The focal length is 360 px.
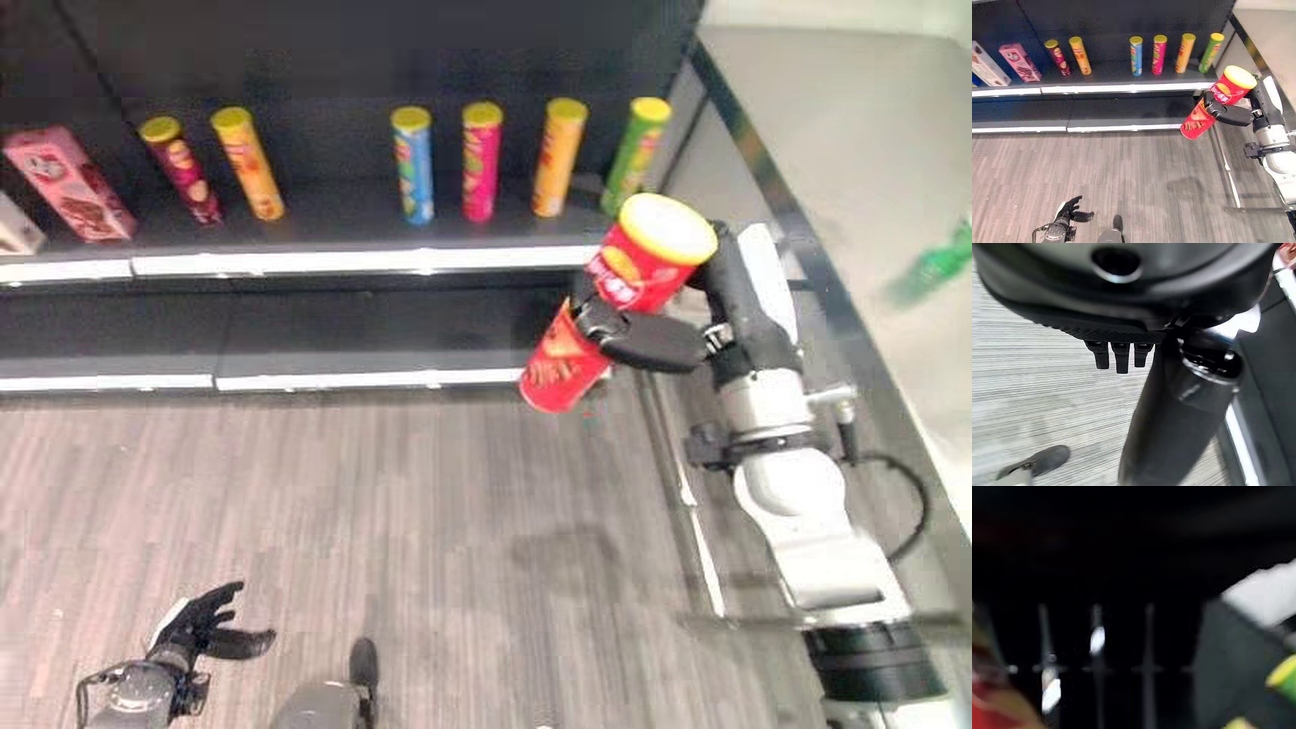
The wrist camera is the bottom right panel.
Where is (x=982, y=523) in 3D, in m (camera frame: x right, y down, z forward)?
(-0.022, -0.012, 0.055)

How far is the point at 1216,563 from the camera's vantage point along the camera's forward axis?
66 mm

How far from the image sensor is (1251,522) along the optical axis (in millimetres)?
57

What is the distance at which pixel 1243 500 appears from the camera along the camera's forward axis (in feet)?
0.178

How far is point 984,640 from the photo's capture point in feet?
0.301

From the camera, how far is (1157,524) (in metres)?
0.056

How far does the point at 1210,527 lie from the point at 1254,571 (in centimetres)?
1.6

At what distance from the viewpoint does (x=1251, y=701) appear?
751 mm

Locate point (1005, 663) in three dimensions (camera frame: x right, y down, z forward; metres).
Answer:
(-0.040, 0.017, 0.109)

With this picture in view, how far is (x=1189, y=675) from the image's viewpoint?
0.402 feet

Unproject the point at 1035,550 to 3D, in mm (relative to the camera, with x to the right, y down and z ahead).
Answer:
(-16, -9, 60)

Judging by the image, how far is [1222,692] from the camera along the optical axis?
2.507 feet

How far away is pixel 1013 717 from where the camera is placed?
8.0cm
